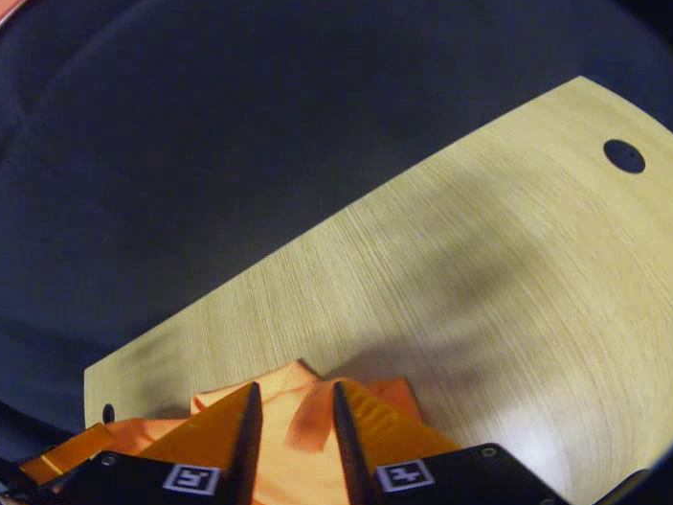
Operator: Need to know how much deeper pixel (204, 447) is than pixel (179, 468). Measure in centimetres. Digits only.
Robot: 2.1
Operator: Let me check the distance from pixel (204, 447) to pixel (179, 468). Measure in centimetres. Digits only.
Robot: 2.3
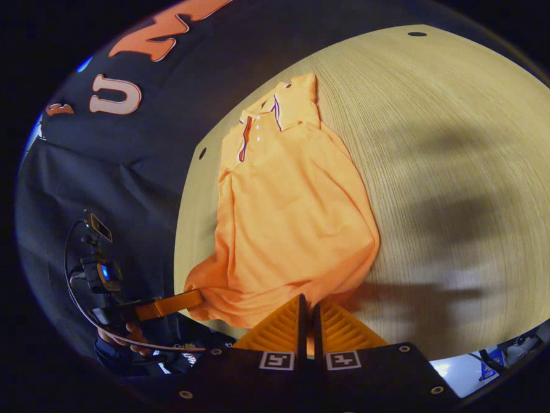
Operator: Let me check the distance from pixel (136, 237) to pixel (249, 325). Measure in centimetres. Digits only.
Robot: 117.4
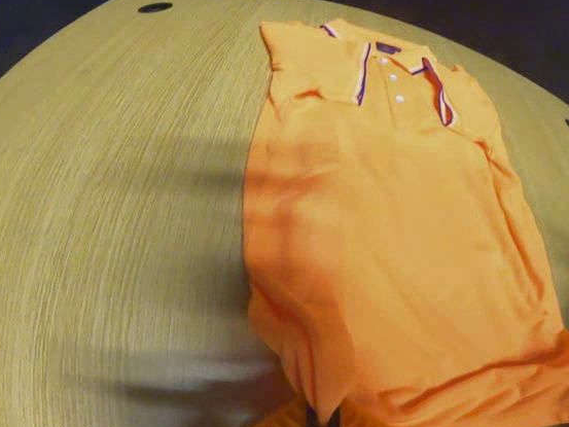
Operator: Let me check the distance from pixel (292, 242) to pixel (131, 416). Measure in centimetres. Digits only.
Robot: 17.2
